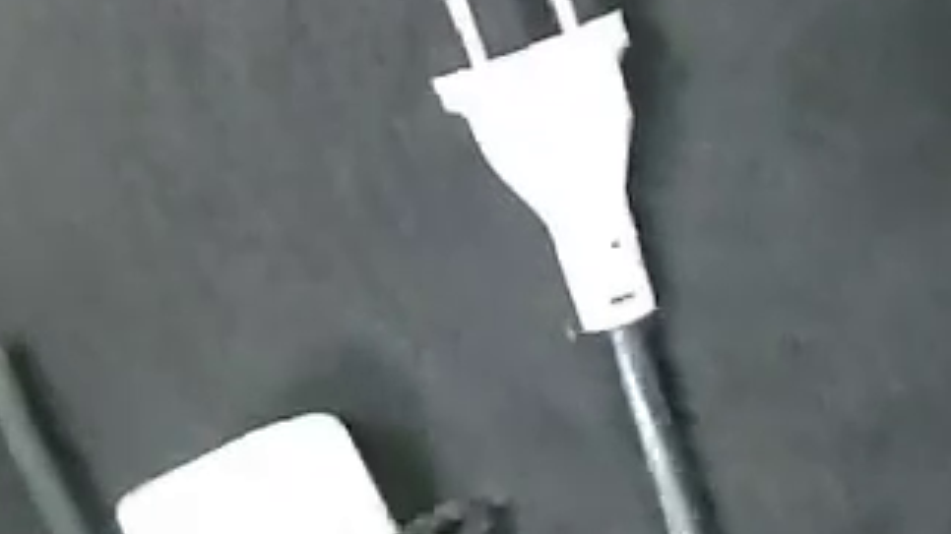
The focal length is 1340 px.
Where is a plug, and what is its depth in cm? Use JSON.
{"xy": [547, 104], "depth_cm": 16.6}
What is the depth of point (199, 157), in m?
0.20
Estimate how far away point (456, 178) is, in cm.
18.4
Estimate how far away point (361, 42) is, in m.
0.18
